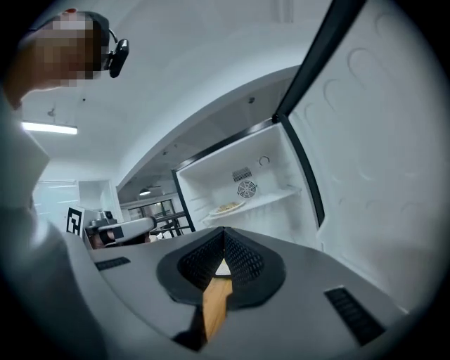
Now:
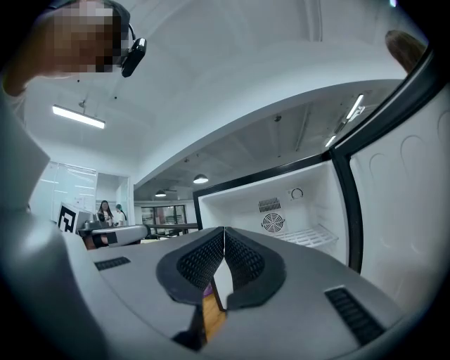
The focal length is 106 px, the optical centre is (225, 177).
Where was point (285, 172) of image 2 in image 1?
[243, 136]
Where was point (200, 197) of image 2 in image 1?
[177, 172]
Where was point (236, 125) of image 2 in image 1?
[209, 110]
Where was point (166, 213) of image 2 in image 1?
[155, 210]
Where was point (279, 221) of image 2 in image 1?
[252, 187]
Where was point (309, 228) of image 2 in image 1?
[279, 189]
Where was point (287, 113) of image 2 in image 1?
[259, 94]
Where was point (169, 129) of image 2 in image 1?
[142, 122]
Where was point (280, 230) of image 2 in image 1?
[254, 195]
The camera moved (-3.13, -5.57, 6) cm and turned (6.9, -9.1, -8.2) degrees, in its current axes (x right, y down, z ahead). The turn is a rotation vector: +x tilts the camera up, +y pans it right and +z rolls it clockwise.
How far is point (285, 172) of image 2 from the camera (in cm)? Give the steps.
In image 1: (243, 136)
Lens distortion: too large to triangulate
Depth by eye ≈ 23.0 cm
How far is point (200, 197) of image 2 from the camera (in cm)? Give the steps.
In image 1: (177, 172)
Lens distortion: small
With the camera's turn undone = (177, 172) rotated by (-6.9, 9.1, 8.2) degrees = (196, 179)
Parallax in y = 179 - 197 = -18 px
Pixels from centre = 179 - 177 = 2 px
Depth = (focal length × move down - pixels from centre × move ahead) / parallax = (106 × (-5.57) - 2 × 6) / (-18) = (-590.42 - 12) / (-18) = -602.42 / (-18) = 33.5 cm
